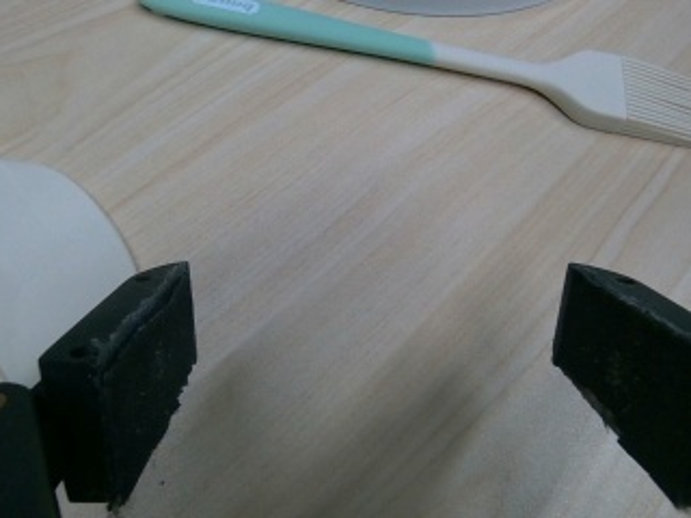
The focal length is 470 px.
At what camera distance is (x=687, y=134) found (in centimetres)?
16.3

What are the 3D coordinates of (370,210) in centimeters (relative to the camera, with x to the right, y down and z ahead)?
(0.7, -1.5, 14.2)

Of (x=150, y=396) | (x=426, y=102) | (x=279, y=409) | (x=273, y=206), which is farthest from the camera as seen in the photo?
(x=426, y=102)

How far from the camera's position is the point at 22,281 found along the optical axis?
122 mm

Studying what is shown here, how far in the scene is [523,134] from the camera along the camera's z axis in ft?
0.53

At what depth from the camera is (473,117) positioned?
0.532 feet

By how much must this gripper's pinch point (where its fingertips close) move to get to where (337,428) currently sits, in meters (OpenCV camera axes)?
(-0.009, 0.034, 0.002)

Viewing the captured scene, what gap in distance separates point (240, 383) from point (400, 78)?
0.382 feet

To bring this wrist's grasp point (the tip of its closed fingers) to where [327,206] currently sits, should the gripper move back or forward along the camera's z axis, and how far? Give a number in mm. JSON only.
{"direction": "forward", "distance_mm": 28}

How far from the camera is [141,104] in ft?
0.49

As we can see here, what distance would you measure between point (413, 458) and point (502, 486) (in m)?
0.02

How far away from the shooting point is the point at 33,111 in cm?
14.6

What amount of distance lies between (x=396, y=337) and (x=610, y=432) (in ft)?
0.20

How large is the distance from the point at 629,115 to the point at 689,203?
35 mm

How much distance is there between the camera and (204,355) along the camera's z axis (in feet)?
0.39

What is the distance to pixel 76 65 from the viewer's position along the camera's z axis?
0.15 metres

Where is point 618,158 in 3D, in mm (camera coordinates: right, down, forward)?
(93, -34, 161)

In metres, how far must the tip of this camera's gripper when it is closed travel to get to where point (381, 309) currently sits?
0.02

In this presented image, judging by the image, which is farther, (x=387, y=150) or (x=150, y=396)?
(x=387, y=150)

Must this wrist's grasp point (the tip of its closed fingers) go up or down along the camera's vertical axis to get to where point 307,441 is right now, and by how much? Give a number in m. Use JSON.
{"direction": "down", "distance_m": 0.037}

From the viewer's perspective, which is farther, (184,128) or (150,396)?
(184,128)

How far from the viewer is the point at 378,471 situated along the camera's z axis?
11.2 cm

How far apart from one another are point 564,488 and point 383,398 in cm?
4.9

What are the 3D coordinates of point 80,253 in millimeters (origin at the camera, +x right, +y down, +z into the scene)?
(-73, -1, 127)

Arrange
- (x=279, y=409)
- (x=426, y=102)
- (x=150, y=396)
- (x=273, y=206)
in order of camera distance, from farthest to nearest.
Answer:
(x=426, y=102) → (x=273, y=206) → (x=279, y=409) → (x=150, y=396)

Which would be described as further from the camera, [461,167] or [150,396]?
[461,167]
